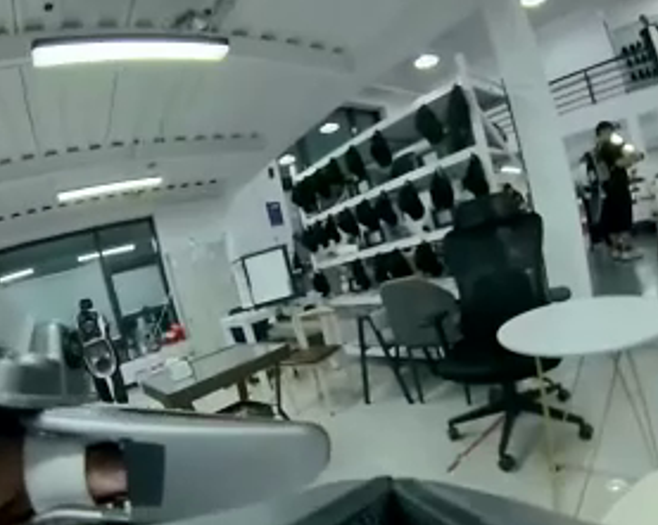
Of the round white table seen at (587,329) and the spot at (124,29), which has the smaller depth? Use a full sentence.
Of the round white table seen at (587,329) and the spot at (124,29), the shallower in depth is the round white table seen at (587,329).
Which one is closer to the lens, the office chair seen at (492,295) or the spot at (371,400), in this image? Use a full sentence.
Comparing the office chair seen at (492,295) and the spot at (371,400), the smaller distance from the camera belongs to the office chair seen at (492,295).
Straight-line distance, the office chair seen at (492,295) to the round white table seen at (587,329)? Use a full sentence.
The distance separating the office chair seen at (492,295) and the round white table seen at (587,329) is roughly 0.87 m.
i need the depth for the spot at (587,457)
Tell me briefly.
The spot at (587,457) sits 1.04 m from the camera.
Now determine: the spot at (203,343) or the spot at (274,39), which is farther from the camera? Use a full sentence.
Between the spot at (203,343) and the spot at (274,39), the greater distance from the camera belongs to the spot at (203,343).
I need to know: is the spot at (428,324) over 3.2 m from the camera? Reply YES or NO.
NO.
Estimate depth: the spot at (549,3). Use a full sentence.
In this image, the depth of the spot at (549,3) is roughly 5.20 m.
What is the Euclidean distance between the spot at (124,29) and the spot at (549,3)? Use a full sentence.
From the spot at (124,29) to the spot at (549,3) it is 7.01 m.
